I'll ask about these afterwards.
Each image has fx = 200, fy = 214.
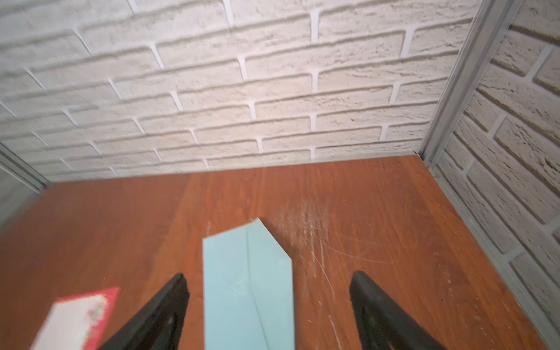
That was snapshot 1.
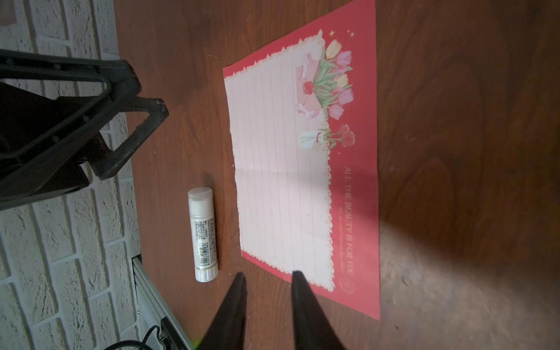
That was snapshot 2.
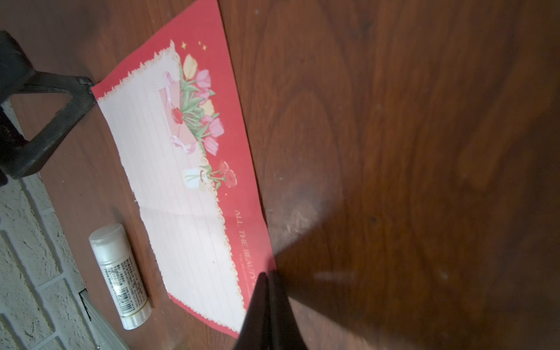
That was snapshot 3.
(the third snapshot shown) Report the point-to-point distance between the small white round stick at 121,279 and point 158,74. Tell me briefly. The distance is about 182 millimeters.
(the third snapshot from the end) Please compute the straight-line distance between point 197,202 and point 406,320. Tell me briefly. That's roughly 487 millimeters.
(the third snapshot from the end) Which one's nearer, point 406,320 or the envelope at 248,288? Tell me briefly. It's point 406,320.
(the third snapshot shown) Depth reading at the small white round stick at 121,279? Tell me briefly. It's about 184 millimeters away.
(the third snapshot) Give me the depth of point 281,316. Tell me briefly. Estimated at 67 millimeters.
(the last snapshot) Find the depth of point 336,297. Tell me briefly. I'd say 81 millimeters.
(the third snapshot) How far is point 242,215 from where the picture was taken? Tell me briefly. That's 97 millimeters.
